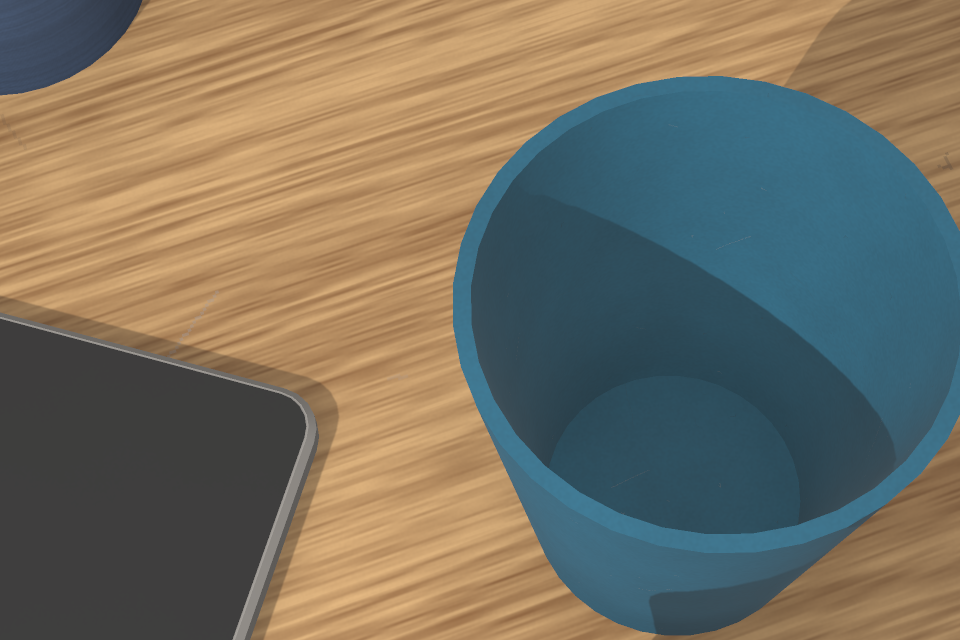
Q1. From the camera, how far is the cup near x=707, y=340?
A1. 15 in.

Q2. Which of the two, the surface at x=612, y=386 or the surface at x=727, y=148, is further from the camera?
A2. The surface at x=612, y=386.

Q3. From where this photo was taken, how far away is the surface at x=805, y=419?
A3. 14 in.

